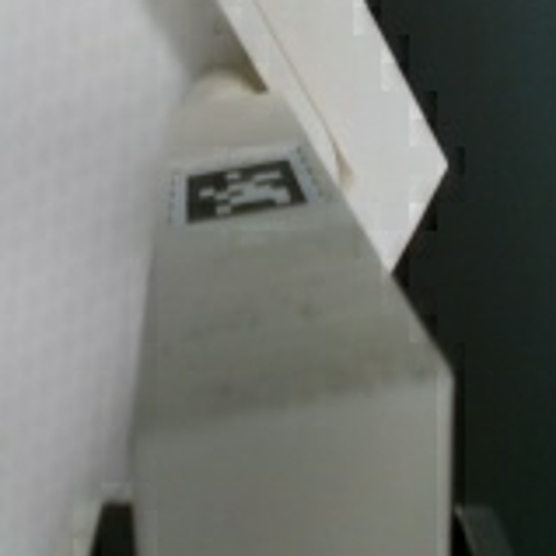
**I want to know how far the spot at (428, 54) is from the camera. [inches]**
7.4 inches

**In the actual world, the spot at (187, 358) is how far from the spot at (106, 435)? [inches]**
4.8 inches

**Which has the larger distance to the camera, the spot at (347, 316) or the spot at (134, 260)?**
The spot at (134, 260)

**how much farther is the spot at (106, 435) compared to the spot at (323, 340)
[inches]**
4.3 inches

